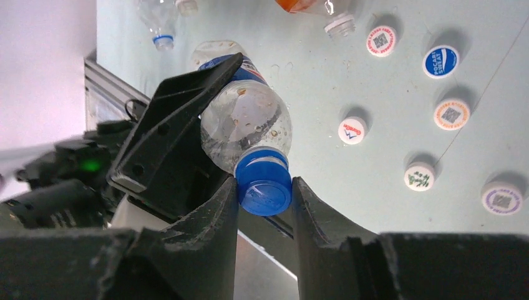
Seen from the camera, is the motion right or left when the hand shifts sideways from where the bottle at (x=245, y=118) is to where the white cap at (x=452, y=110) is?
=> right
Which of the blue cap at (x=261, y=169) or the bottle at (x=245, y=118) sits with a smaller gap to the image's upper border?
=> the bottle
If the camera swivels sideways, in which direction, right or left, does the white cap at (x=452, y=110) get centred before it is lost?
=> right
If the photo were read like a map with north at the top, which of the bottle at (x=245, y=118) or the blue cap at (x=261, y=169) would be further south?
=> the blue cap
